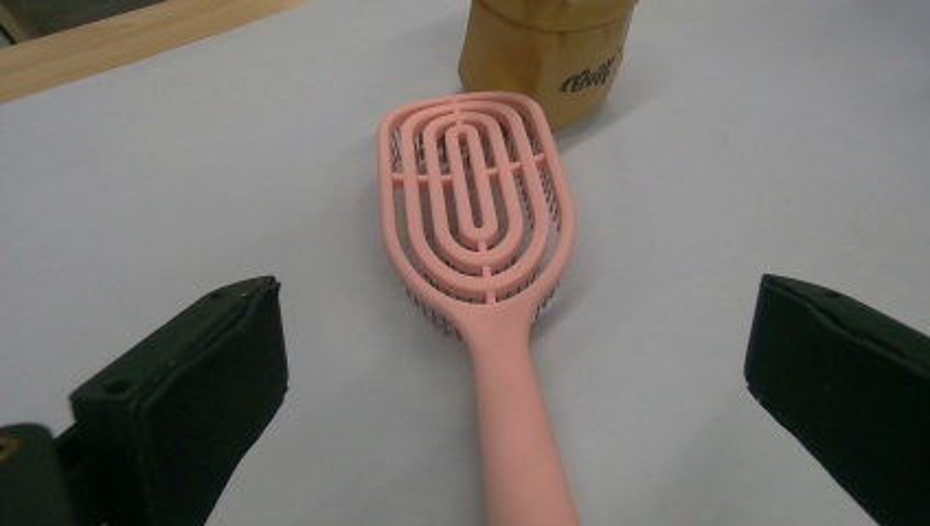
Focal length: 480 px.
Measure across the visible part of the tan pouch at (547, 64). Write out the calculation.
True size ~ 8.1 cm
Edges: (459, 64), (619, 64)
Size in the image = 619 - 459 = 160 px
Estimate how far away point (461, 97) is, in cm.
22.2
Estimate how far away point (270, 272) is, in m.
0.203
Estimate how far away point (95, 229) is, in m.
0.212
